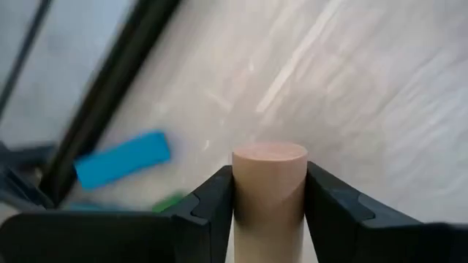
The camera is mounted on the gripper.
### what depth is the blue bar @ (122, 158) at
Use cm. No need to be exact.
Roughly 17 cm from the viewpoint.

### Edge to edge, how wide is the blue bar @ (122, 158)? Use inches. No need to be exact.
My estimate is 1 in.

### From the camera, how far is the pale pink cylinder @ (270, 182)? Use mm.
Roughly 85 mm from the viewpoint.

